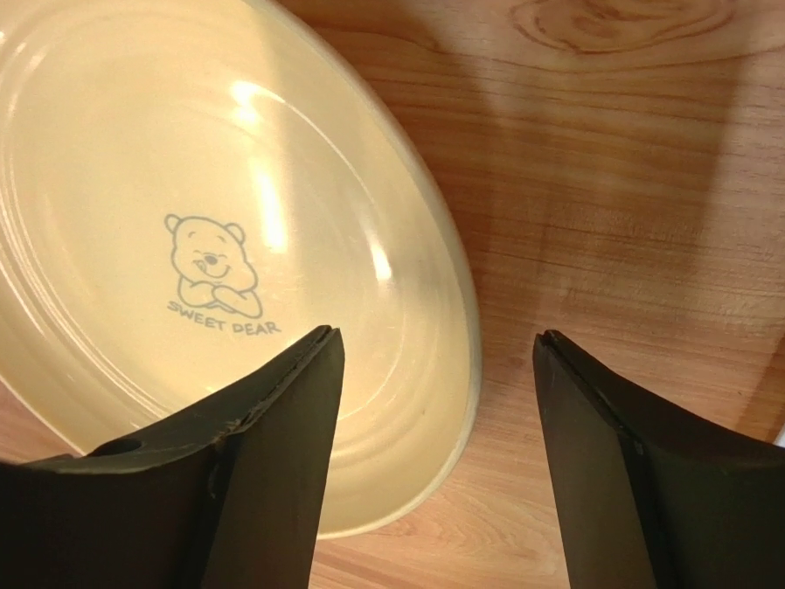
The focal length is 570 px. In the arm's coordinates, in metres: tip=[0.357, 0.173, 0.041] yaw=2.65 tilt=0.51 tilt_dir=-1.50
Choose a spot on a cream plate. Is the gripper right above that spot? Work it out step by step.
Cream plate: pixel (165, 194)
Going straight down, the gripper lands at: (445, 315)
Offset right in the picture: about -0.094 m
Offset up in the picture: about 0.027 m
Picture right, in the arm's axes = (cos(yaw), sin(yaw)) = (cos(2.65), sin(2.65)) = (-0.882, 0.472)
Picture up, in the arm's axes = (-sin(yaw), cos(yaw)) = (-0.472, -0.882)
Move = offset right * picture right + offset up * picture up = -0.094 * (-0.882, 0.472) + 0.027 * (-0.472, -0.882) = (0.070, -0.068) m
New position = tip + move = (0.357, 0.173) + (0.070, -0.068) = (0.427, 0.105) m
Length of the move = sqrt(0.070^2 + (-0.068)^2) = 0.098 m
Lined up (within 0.02 m)? 0.098 >= 0.02, so no
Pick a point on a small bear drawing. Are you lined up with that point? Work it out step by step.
Small bear drawing: pixel (211, 264)
Going straight down, the gripper lands at: (445, 315)
Offset right in the picture: about -0.082 m
Offset up in the picture: about 0.004 m
Picture right, in the arm's axes = (cos(yaw), sin(yaw)) = (cos(2.65), sin(2.65)) = (-0.882, 0.472)
Picture up, in the arm's axes = (-sin(yaw), cos(yaw)) = (-0.472, -0.882)
Move = offset right * picture right + offset up * picture up = -0.082 * (-0.882, 0.472) + 0.004 * (-0.472, -0.882) = (0.070, -0.042) m
New position = tip + move = (0.357, 0.173) + (0.070, -0.042) = (0.427, 0.131) m
Length of the move = sqrt(0.070^2 + (-0.042)^2) = 0.082 m
Lined up (within 0.02 m)? 0.082 >= 0.02, so no
